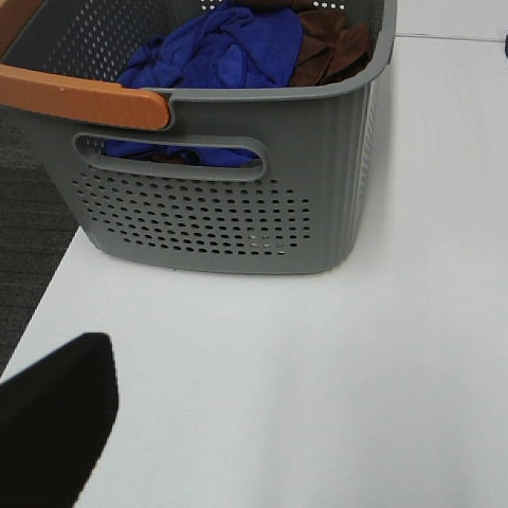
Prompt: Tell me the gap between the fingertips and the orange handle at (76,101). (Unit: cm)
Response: 24.4cm.

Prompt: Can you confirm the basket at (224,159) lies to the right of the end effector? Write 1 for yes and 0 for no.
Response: 0

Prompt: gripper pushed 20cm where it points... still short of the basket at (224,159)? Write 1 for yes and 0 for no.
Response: 1

